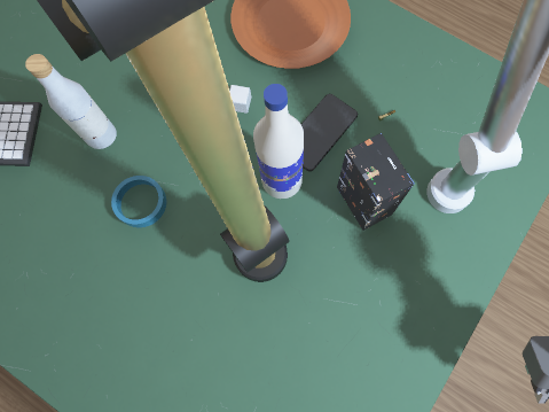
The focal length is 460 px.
Input: How far from the camera would you say the bottle at (72, 105) is? Roughly is fine.
Output: 76 cm
Input: Which one is closer to the lens, pixel (291, 135) or the phone at (324, 129), in this image?
Output: pixel (291, 135)
Input: Give the depth of pixel (59, 84) relative to the camera. Roughly is fine.
Output: 73 cm
Input: Relative to the camera, is pixel (0, 150) nearer than pixel (6, 393)? Yes or no?
Output: yes
Input: Which object, pixel (425, 150) or pixel (402, 196), has more distance to the camera?
Output: pixel (425, 150)
